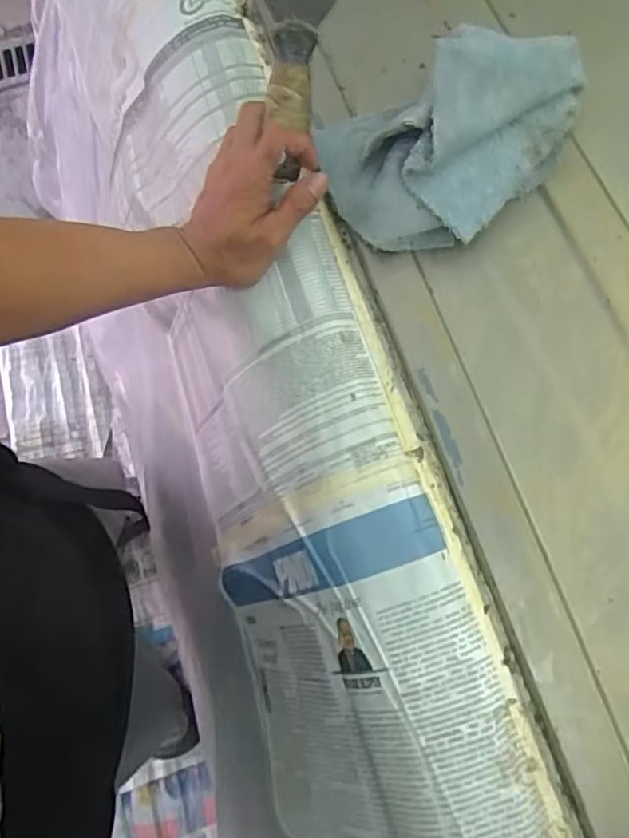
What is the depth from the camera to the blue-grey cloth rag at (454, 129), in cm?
46.2
